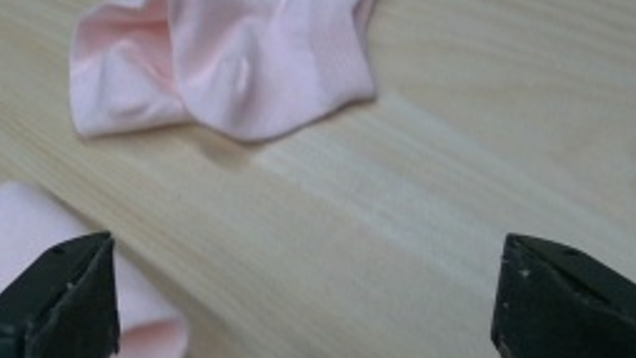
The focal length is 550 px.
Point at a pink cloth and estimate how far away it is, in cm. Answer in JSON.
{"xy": [229, 51], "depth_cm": 20.1}
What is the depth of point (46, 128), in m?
0.22
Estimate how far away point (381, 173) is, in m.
0.18
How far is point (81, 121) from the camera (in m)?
0.21
